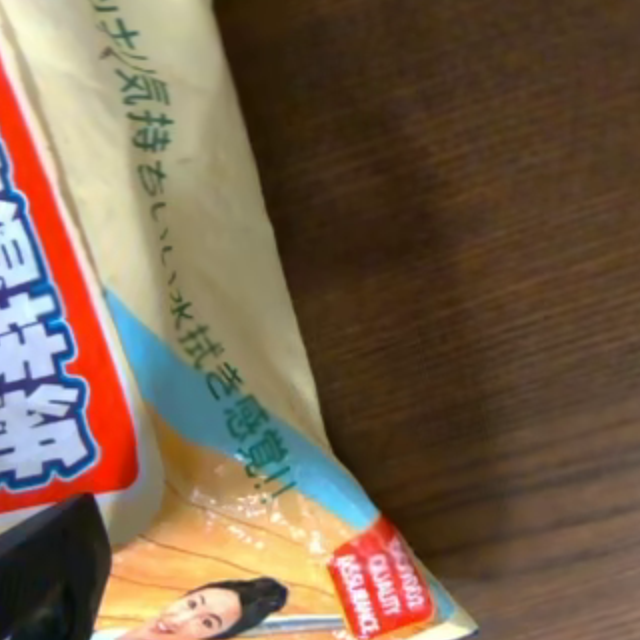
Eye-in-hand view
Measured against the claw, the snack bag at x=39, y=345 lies left.
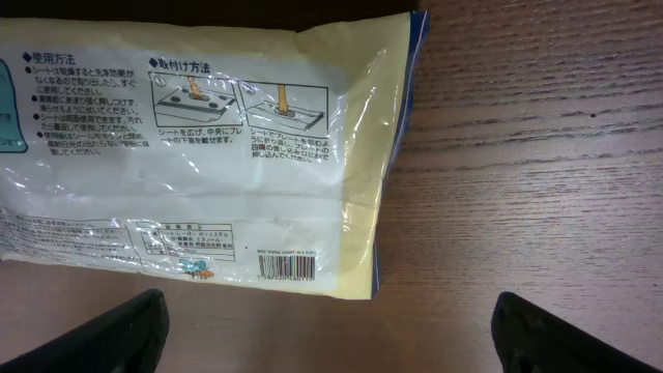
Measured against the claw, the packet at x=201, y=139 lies left.
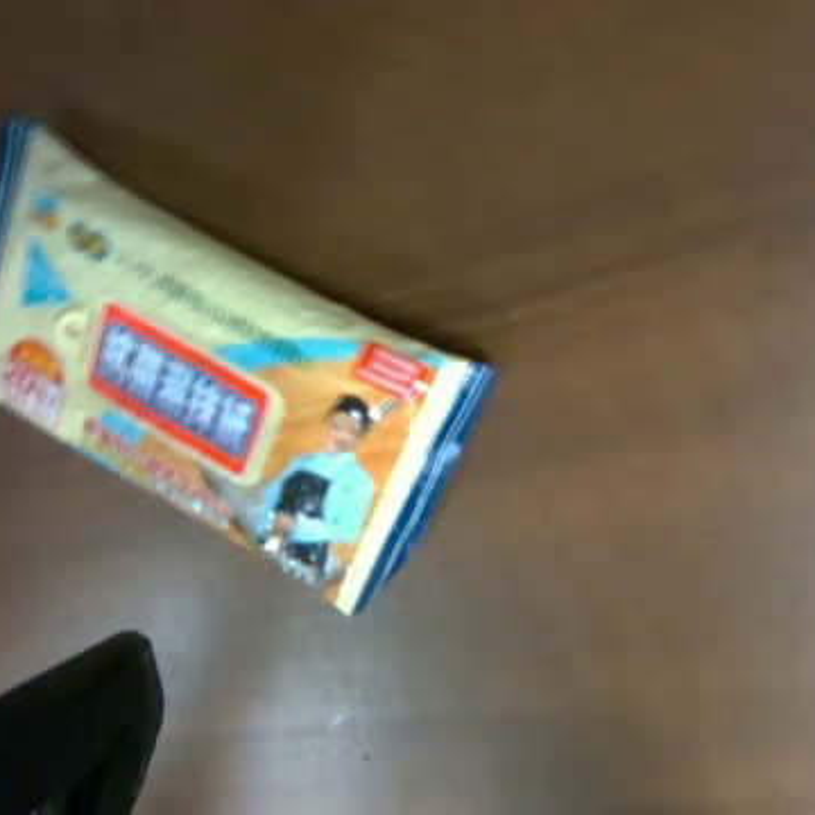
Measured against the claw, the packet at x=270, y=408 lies left.
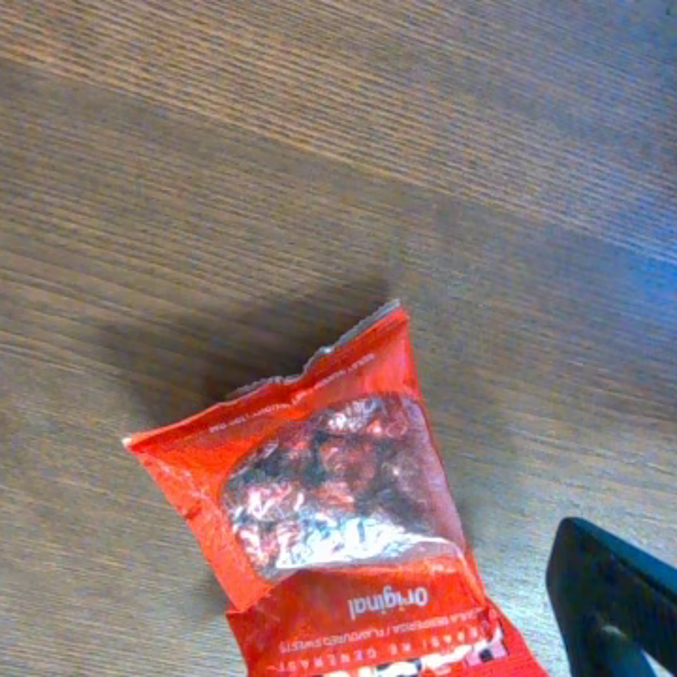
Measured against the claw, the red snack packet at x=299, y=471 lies right.
